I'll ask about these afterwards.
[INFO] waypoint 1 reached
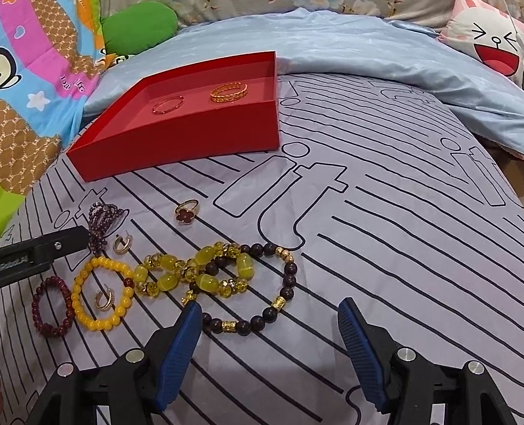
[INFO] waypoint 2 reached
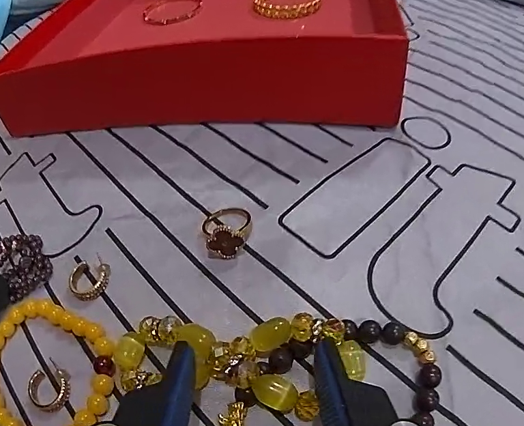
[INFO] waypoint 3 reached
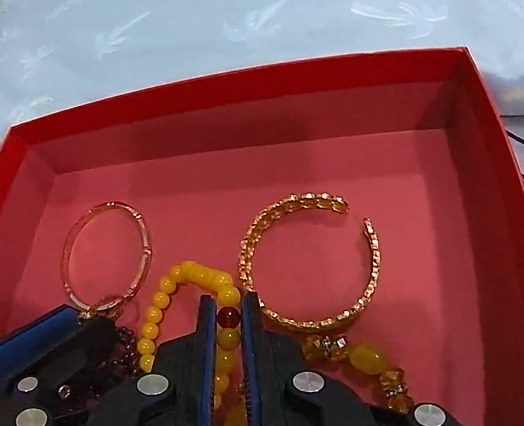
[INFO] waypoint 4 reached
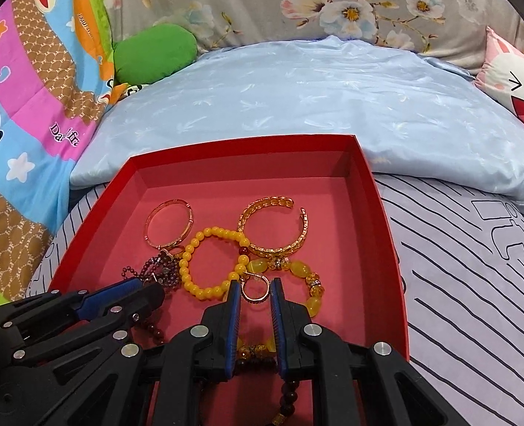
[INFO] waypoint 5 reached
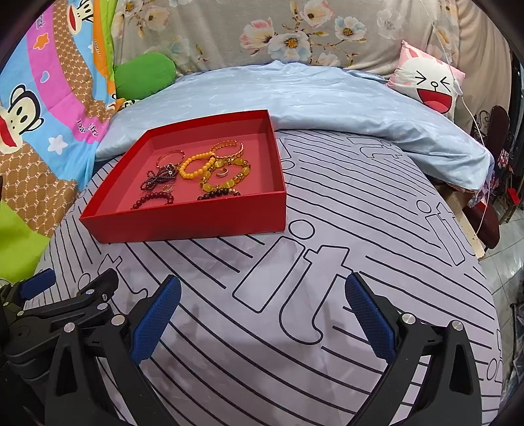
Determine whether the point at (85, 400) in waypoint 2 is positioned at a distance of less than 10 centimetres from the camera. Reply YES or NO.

NO

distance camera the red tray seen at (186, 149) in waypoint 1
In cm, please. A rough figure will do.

approx. 24 centimetres

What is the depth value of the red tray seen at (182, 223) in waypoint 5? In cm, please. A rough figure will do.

approx. 18 centimetres

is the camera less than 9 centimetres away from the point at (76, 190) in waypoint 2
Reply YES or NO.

NO

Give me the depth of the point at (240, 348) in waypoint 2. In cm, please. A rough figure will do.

approx. 13 centimetres

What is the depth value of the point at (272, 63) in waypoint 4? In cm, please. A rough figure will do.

approx. 50 centimetres

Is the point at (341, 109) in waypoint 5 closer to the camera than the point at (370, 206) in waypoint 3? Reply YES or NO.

NO

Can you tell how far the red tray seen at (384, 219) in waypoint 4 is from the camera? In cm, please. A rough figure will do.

approx. 12 centimetres

